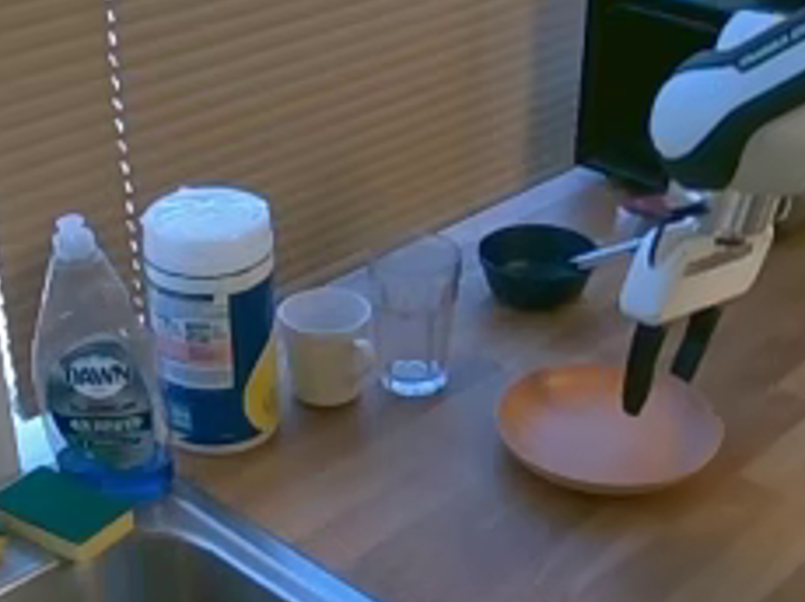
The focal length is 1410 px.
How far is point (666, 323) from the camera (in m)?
1.18
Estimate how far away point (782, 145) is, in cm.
101.1
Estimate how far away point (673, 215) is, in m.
1.11
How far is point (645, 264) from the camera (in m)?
1.13
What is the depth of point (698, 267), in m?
1.17
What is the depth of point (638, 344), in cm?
118.8
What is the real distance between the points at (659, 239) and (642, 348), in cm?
11.1
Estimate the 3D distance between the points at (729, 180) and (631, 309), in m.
0.15
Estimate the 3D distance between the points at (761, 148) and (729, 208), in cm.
13.8
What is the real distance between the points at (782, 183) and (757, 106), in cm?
9.8
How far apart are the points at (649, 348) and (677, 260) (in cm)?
9.3
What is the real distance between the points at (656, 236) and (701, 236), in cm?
5.4
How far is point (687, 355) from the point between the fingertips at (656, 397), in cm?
5.2
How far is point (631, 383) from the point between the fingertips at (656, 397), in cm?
5.7
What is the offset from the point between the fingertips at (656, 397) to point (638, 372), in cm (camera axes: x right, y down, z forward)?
-2.8, -2.2, -5.4
